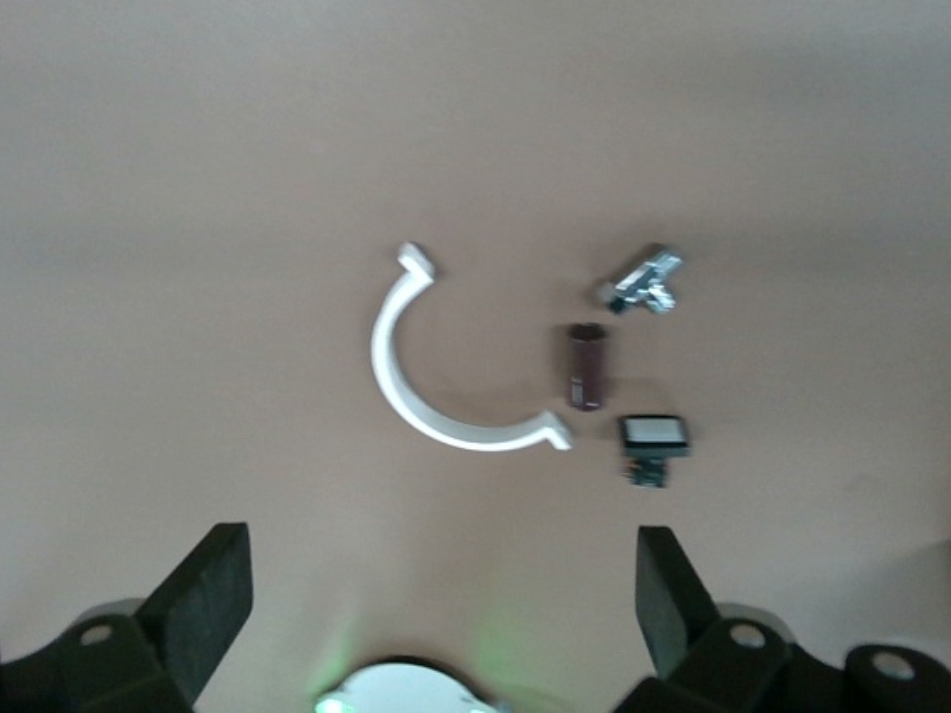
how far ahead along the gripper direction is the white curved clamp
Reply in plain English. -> Only counting the approach direction, the white curved clamp is forward of the fingertip plane by 344mm.
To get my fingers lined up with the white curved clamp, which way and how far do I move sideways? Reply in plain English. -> The off-center distance of the white curved clamp from the gripper centerline is 56mm right.
